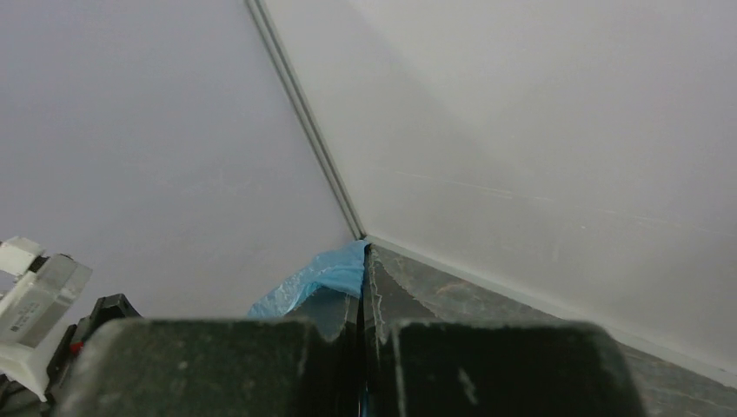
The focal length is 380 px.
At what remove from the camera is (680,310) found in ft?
1.734

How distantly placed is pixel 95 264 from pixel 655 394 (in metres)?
0.936

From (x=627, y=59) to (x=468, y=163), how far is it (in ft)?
0.934

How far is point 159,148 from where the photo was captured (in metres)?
0.715

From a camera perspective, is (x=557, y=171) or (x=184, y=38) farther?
(x=184, y=38)

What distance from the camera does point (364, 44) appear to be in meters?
0.648

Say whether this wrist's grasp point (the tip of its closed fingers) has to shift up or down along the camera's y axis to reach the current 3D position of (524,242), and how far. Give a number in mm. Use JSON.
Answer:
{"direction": "down", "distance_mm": 42}

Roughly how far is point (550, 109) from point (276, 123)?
0.589 meters

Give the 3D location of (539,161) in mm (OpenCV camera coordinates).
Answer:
(252, -71, 546)

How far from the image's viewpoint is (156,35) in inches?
26.43

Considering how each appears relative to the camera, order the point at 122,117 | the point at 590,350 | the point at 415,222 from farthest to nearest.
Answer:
the point at 415,222 > the point at 122,117 > the point at 590,350

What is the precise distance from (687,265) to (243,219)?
795mm

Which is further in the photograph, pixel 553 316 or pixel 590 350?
pixel 553 316

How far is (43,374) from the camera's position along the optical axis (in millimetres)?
221

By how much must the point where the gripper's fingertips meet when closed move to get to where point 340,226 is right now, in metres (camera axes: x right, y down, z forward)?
(-0.072, 0.030, 0.909)

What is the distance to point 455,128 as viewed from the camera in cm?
61.9

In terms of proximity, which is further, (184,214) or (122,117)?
(184,214)

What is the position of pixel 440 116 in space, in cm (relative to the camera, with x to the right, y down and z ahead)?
(12.3, -15.6, 62.9)

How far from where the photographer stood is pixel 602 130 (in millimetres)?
459

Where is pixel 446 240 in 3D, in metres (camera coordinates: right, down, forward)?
(0.176, 0.067, 0.830)

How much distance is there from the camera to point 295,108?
88.1 cm

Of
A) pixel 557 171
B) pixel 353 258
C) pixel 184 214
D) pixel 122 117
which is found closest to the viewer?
pixel 353 258

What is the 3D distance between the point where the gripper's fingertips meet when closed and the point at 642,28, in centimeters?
40.6

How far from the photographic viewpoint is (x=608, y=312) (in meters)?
0.621

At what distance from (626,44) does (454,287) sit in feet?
1.788

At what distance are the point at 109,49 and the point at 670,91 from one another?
31.72 inches

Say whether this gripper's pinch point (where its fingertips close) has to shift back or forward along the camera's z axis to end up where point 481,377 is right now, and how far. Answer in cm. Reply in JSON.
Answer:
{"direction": "back", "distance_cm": 11.9}
